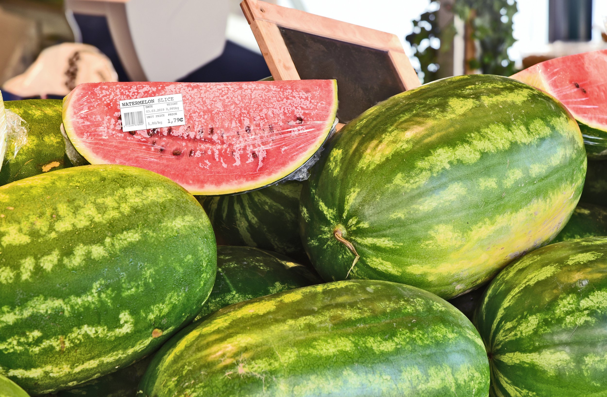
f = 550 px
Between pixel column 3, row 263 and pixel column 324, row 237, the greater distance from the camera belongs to pixel column 324, row 237.
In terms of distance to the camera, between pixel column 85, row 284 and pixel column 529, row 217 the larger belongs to pixel column 529, row 217.
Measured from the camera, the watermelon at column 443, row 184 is 0.587 m away.
